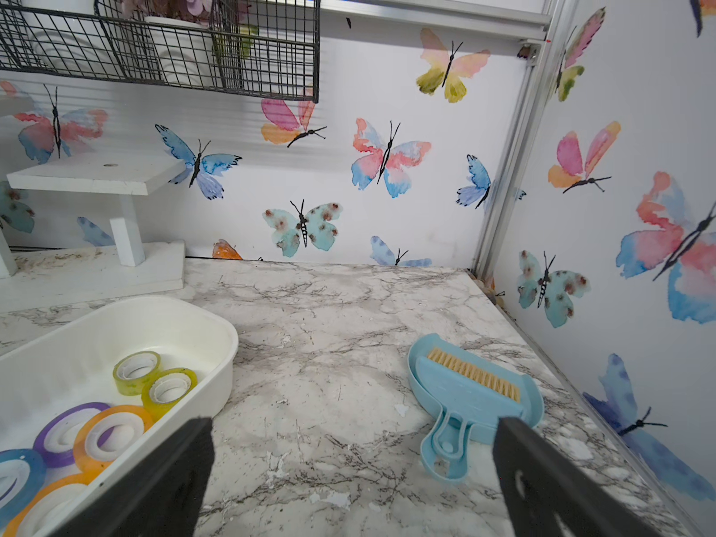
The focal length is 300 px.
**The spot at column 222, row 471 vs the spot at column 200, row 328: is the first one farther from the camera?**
no

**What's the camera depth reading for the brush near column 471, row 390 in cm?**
around 33.1 centimetres

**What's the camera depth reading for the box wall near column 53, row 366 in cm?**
around 26.4 centimetres

